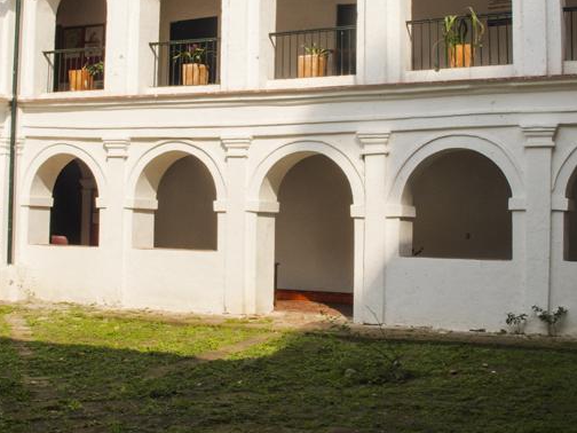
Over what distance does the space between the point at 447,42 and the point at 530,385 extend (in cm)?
572

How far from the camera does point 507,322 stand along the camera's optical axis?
1174 centimetres

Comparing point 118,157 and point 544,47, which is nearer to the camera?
point 544,47

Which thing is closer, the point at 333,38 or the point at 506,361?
the point at 506,361

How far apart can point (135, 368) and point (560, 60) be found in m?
6.60

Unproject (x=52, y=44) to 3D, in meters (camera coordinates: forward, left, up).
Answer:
(15.55, 4.09, 2.98)

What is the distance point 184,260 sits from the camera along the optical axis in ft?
45.6

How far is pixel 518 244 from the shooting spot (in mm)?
11770

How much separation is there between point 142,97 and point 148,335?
14.0 feet

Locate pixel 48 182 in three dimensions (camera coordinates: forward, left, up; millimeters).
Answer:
(15361, 4061, 573)

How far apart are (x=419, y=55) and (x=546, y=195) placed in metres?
4.18

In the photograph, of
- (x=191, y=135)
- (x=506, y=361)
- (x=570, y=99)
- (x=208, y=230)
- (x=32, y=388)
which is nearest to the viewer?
(x=32, y=388)

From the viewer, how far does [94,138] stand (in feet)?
47.9

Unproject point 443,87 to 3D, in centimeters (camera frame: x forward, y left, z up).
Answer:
(1208, -206, 171)

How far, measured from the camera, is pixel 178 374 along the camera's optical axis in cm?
887

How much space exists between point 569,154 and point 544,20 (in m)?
1.76

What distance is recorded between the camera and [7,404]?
7.47 meters

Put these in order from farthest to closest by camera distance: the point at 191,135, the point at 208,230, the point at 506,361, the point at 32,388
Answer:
the point at 208,230 → the point at 191,135 → the point at 506,361 → the point at 32,388

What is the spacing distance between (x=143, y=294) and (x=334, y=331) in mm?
3647

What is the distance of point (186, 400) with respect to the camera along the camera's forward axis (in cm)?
766

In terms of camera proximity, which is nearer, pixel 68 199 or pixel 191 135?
pixel 191 135

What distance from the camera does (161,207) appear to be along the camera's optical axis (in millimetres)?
17463

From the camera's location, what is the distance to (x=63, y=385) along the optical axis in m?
8.31
